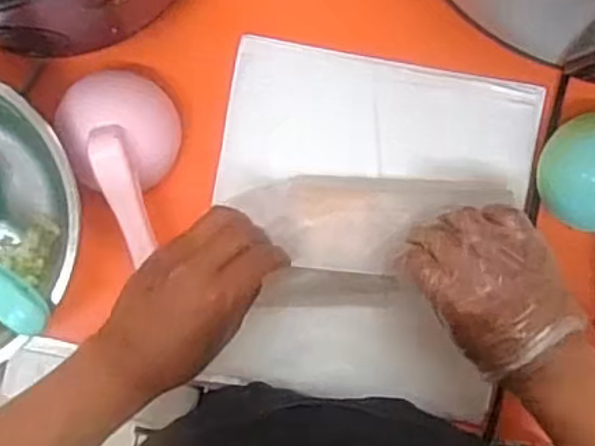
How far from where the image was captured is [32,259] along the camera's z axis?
0.64 meters

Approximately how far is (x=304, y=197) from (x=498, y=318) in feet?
0.58

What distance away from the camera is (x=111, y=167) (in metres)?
0.57

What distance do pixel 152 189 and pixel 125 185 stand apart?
4.9 centimetres

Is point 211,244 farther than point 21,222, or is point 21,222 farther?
point 21,222

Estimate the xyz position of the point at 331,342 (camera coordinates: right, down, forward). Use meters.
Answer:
(0.028, 0.097, 0.630)

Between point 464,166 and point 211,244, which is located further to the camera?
point 464,166

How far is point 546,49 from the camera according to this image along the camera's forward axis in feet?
1.97

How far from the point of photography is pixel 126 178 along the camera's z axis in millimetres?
581

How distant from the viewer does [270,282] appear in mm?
605

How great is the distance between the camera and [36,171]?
2.087ft

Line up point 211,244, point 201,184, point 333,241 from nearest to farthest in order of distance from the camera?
point 211,244 → point 333,241 → point 201,184

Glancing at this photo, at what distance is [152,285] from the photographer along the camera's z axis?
523 millimetres

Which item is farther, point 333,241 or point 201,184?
point 201,184

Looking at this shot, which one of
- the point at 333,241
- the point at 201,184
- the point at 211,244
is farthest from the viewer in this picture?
the point at 201,184

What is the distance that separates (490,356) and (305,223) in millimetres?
167

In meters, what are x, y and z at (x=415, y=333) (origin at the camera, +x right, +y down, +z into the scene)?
(0.097, 0.090, 0.632)

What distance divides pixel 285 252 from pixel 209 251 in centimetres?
7.9

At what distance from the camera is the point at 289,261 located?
0.57m

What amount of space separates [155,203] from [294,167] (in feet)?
0.39

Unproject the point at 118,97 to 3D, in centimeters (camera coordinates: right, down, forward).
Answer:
(-13.9, -9.8, 59.8)

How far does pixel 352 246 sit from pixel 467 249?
0.320 ft

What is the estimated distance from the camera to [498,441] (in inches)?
24.35
